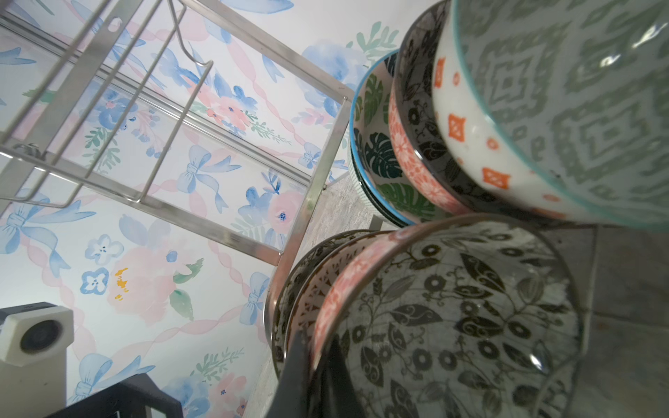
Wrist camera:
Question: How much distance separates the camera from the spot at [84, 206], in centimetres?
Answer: 59.3 centimetres

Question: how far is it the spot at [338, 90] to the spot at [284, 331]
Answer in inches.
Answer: 7.8 inches

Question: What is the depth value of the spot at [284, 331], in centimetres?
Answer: 13.5 centimetres

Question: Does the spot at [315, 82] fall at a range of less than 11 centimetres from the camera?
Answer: nope

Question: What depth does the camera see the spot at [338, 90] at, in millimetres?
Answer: 225 millimetres

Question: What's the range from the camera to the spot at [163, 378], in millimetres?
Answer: 604 millimetres

